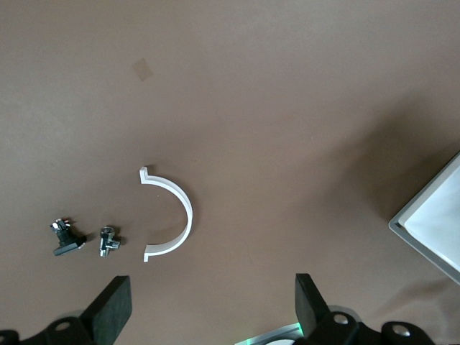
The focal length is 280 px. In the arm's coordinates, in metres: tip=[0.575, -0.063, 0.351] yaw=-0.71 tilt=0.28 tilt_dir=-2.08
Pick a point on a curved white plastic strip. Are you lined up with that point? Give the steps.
Curved white plastic strip: pixel (152, 249)
Going straight down, the gripper lands at: (214, 140)
Gap right in the image ≈ -0.131 m
Gap up in the image ≈ -0.214 m
Image right, in the arm's axes = (cos(yaw), sin(yaw)) = (cos(-0.71), sin(-0.71)) = (0.758, -0.652)
Image up, in the arm's axes = (-sin(yaw), cos(yaw)) = (0.652, 0.758)
Move = gap right * image right + gap up * image up = -0.131 * (0.758, -0.652) + (-0.214) * (0.652, 0.758) = (-0.239, -0.077) m
Target = tip + move = (0.575, -0.063) + (-0.239, -0.077) = (0.336, -0.140) m
Length of the move = sqrt((-0.239)^2 + (-0.077)^2) = 0.251 m
Lined up (within 0.02 m)? 0.251 >= 0.02, so no
